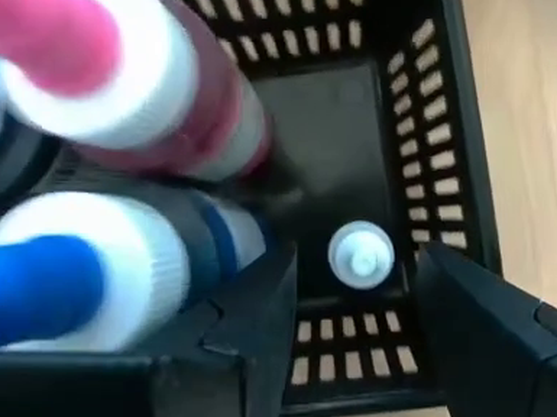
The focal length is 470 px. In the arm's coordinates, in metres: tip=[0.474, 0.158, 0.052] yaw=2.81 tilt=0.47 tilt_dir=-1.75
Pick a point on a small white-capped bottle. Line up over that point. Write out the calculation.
Small white-capped bottle: pixel (360, 258)
Where the gripper would land: (355, 259)
Error right in the picture ≈ 0.001 m
Error up in the picture ≈ 0.000 m
Picture right, in the arm's axes = (cos(yaw), sin(yaw)) = (cos(2.81), sin(2.81)) = (-0.946, 0.326)
Picture up, in the arm's axes = (-sin(yaw), cos(yaw)) = (-0.326, -0.946)
Move = error right * picture right + error up * picture up = 0.001 * (-0.946, 0.326) + 0.000 * (-0.326, -0.946) = (-0.001, 0.000) m
Goal = tip + move = (0.474, 0.158) + (-0.001, 0.000) = (0.473, 0.158) m
Length of the move = sqrt((-0.001)^2 + 0.000^2) = 0.001 m
Lined up before the move (within 0.02 m)? 0.001 < 0.02, so yes
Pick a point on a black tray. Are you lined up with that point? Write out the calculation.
Black tray: pixel (426, 132)
Where the gripper would land: (355, 259)
Error right in the picture ≈ 0.020 m
Error up in the picture ≈ 0.034 m
Picture right, in the arm's axes = (cos(yaw), sin(yaw)) = (cos(2.81), sin(2.81)) = (-0.946, 0.326)
Picture up, in the arm's axes = (-sin(yaw), cos(yaw)) = (-0.326, -0.946)
Move = error right * picture right + error up * picture up = 0.020 * (-0.946, 0.326) + 0.034 * (-0.326, -0.946) = (-0.030, -0.026) m
Goal = tip + move = (0.474, 0.158) + (-0.030, -0.026) = (0.444, 0.132) m
Length of the move = sqrt((-0.030)^2 + (-0.026)^2) = 0.040 m
Lined up (within 0.02 m)? 0.040 >= 0.02, so no
